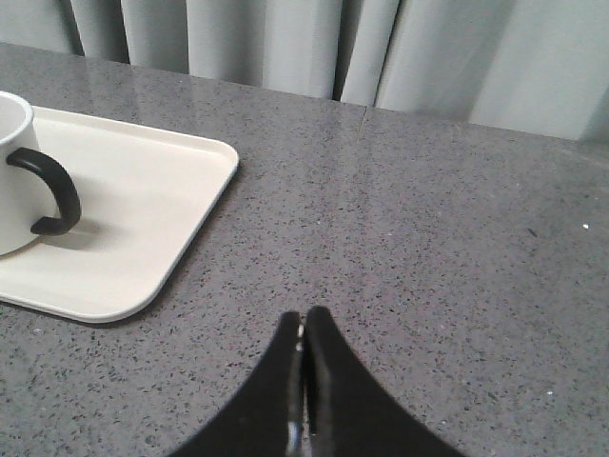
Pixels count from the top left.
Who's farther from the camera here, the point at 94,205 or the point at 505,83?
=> the point at 505,83
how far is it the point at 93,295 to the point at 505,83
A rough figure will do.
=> around 477 mm
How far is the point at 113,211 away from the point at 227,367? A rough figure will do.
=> around 173 mm
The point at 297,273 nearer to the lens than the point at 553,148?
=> yes
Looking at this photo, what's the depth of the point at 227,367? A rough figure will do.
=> around 278 mm
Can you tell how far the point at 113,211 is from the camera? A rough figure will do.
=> around 377 mm
